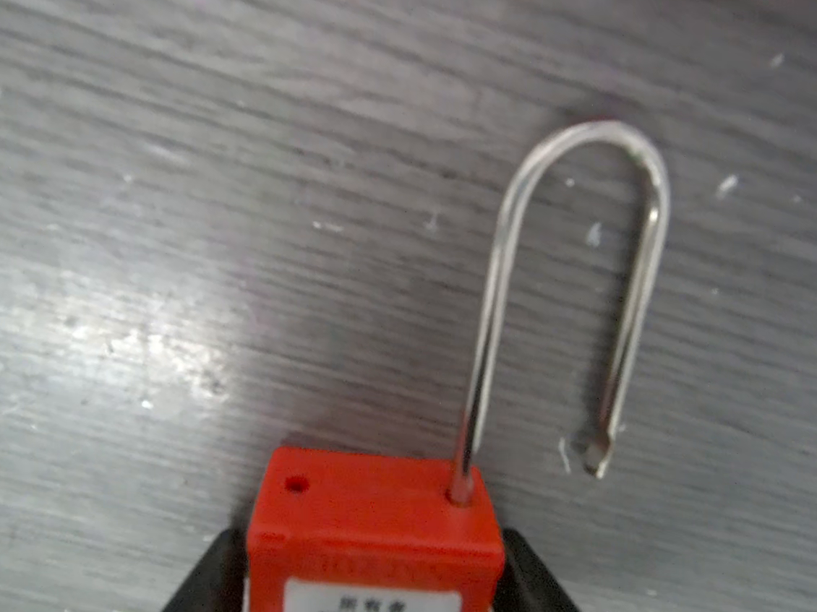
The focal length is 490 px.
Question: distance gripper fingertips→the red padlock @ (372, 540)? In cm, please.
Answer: 2.5

